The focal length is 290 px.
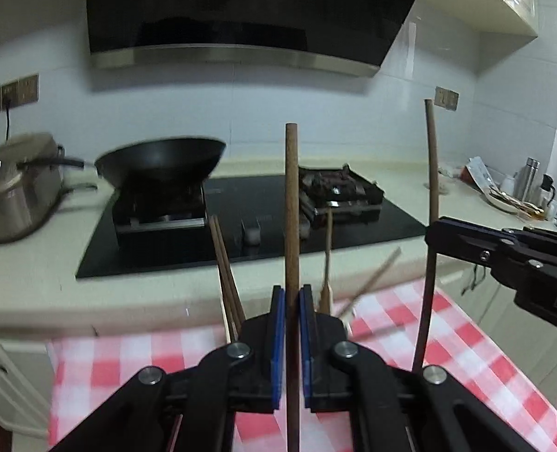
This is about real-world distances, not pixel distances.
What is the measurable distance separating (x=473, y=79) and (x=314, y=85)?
3.034 ft

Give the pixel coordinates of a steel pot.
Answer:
(10,203)

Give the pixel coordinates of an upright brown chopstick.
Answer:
[293,197]

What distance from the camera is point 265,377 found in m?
0.074

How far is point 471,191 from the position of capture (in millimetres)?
1033

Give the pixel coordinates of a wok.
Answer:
(162, 160)

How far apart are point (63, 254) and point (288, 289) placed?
1.876ft

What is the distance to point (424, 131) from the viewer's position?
3.738 ft

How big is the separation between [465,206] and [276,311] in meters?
1.008

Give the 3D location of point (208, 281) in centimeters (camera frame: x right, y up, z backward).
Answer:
(-11.6, -9.1, -45.4)

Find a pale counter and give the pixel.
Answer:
(15, 285)

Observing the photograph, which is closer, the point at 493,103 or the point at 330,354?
the point at 330,354

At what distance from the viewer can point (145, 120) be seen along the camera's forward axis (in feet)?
2.594

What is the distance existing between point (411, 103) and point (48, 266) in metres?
1.344

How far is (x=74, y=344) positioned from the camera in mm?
395

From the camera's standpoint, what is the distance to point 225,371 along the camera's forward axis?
0.239ft

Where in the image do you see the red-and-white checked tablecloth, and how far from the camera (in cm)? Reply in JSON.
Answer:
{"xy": [454, 336], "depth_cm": 46.6}

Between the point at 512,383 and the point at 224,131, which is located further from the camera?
the point at 224,131

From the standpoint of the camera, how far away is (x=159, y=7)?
508 mm

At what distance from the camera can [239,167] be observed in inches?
36.98

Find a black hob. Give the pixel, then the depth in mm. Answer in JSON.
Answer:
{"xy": [182, 245], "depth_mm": 535}

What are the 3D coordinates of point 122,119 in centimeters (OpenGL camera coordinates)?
(-49.6, 33.4, -76.1)

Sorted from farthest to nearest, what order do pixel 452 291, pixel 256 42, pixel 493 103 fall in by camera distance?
pixel 493 103
pixel 452 291
pixel 256 42
